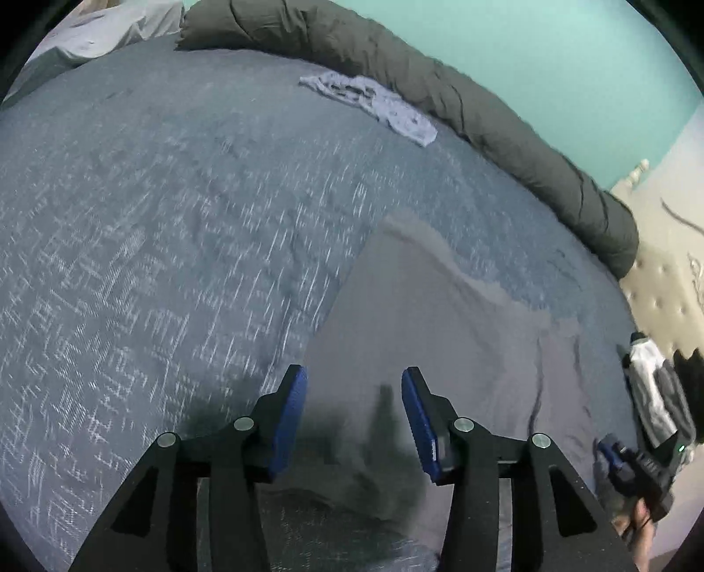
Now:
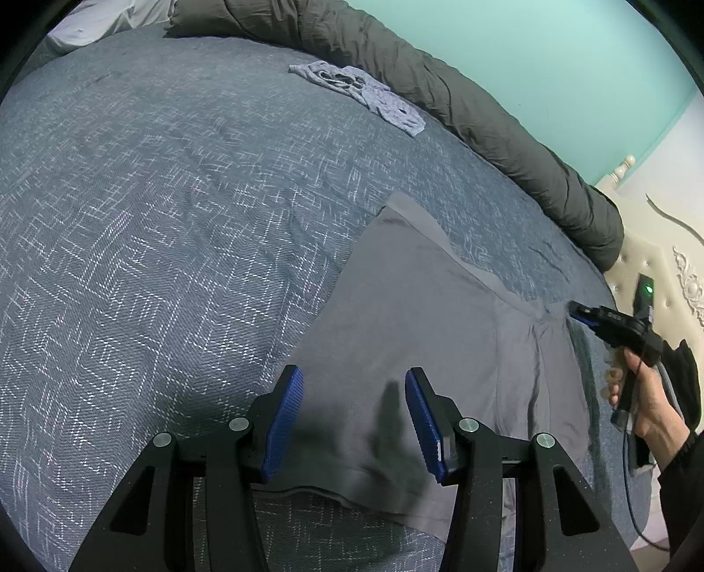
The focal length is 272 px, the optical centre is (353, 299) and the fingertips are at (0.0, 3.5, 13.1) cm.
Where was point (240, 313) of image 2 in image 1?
[243, 329]
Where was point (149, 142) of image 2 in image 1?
[161, 162]
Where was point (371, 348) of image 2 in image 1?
[369, 362]
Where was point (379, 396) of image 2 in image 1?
[375, 407]
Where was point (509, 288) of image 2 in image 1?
[516, 299]
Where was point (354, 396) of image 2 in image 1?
[352, 407]
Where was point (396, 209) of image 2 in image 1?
[399, 225]
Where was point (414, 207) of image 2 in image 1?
[417, 222]
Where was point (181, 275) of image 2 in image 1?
[191, 293]
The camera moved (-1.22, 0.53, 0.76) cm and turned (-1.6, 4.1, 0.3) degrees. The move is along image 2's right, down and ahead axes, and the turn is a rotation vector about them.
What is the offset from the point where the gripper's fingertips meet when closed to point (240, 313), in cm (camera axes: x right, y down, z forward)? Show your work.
Same point in image 1: (243, 329)
Lens distortion: small
Without the rotation = (243, 329) rotated by (1.6, -4.1, -0.3) degrees = (220, 323)
Parallax in x = 220 − 240 = -20 px
Pixels from centre = 220 − 353 = -133 px
Depth = (focal length × move right − pixels from centre × move ahead) / parallax = (272 × (-1.22) − (-133) × 0.76) / (-20) = (-331.84 − (-101.08)) / (-20) = -230.76 / (-20) = 11.5 cm
Right of the camera ≈ -5.1 cm
Down from the camera ≈ 0.6 cm
Offset = (right, down, depth) − fingertips = (-5.1, 0.6, 11.5) − (0.0, 3.5, 13.1) = (-5.1, -2.9, -1.6) cm
Would the fingertips close on that exact spot? no
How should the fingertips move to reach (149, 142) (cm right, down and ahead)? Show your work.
Same point in image 1: (161, 162)
Lens distortion: too large to triangulate
Estimated depth ≈ 13.5 cm
Right of the camera ≈ -15.4 cm
Down from the camera ≈ -11.9 cm
Offset = (right, down, depth) − fingertips = (-15.4, -11.9, 13.5) − (0.0, 3.5, 13.1) = (-15.4, -15.4, 0.4) cm
Would the fingertips close on that exact spot? no
